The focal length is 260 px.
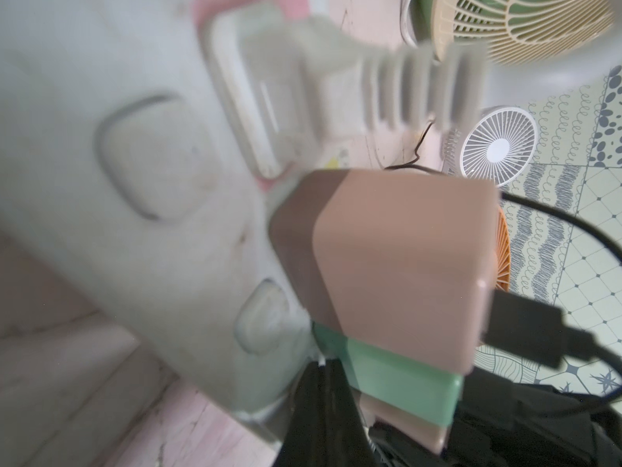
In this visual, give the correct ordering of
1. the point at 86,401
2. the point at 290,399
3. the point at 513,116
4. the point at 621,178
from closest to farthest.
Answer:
1. the point at 86,401
2. the point at 290,399
3. the point at 513,116
4. the point at 621,178

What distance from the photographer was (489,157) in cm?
39.8

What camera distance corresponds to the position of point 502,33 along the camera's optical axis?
0.189 meters

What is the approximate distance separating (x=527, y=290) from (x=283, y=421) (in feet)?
2.129

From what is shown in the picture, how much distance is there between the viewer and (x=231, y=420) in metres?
0.107

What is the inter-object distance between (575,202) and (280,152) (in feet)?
2.184

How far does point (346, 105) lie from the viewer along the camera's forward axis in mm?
49

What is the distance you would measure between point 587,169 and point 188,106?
2.266 feet

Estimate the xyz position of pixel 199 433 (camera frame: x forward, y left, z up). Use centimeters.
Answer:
(9.4, 3.8, -6.4)

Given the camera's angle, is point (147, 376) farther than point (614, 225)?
No

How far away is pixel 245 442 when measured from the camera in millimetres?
115

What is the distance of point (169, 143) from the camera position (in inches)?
1.79

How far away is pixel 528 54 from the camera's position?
214 mm

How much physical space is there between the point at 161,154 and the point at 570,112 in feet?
2.312

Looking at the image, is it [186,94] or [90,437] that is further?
[90,437]

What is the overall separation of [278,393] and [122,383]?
4.1cm

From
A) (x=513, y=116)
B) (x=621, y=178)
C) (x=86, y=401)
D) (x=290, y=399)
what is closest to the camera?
(x=86, y=401)

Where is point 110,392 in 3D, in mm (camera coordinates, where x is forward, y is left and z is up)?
(69, 49, -37)

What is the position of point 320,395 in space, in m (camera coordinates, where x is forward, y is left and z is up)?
(0.077, -0.003, -0.044)

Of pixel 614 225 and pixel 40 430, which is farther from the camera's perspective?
pixel 614 225

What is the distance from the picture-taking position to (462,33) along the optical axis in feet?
0.621

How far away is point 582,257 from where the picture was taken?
474 millimetres

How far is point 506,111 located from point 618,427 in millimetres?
371
